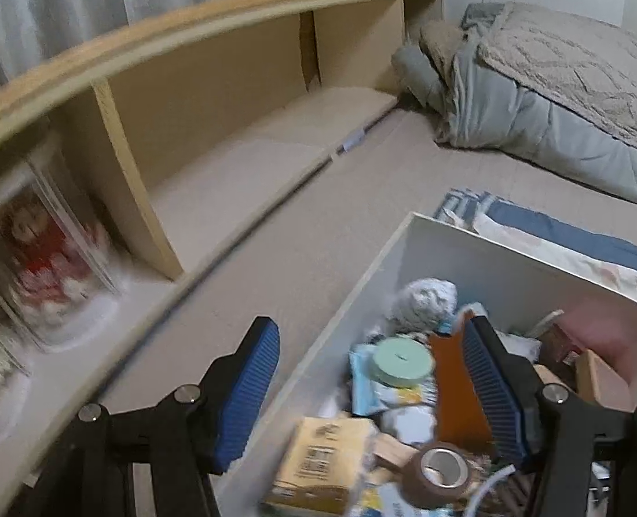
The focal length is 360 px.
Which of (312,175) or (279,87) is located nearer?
(312,175)

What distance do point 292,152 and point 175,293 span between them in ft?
1.067

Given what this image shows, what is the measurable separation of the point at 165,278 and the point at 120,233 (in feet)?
0.313

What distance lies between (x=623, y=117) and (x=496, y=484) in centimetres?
68.0

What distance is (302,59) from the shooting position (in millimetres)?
798

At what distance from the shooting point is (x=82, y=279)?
1.148ft

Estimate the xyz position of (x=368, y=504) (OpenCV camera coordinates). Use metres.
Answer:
(0.026, 0.158, 0.186)

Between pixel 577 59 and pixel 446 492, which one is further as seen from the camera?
pixel 577 59

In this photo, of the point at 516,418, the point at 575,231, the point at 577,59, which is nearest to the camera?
the point at 516,418

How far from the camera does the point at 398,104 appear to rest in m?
0.787

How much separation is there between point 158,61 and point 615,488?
2.242 ft

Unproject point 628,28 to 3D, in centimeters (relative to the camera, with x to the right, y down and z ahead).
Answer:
(82.2, -62.1, 52.5)

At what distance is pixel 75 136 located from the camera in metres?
0.322

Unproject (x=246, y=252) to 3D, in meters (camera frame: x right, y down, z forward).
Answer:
(-0.096, -0.007, 0.467)

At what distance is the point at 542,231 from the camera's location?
41.4cm

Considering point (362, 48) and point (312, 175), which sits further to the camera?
point (362, 48)

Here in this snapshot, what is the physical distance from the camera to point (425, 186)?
536 mm

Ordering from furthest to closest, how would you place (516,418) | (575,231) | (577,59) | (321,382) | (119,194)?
(577,59), (575,231), (119,194), (321,382), (516,418)

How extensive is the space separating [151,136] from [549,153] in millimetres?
716

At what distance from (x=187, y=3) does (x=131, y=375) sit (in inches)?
24.66

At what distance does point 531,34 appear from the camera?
519 mm

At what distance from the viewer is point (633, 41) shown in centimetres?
47.6

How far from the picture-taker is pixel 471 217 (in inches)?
16.41
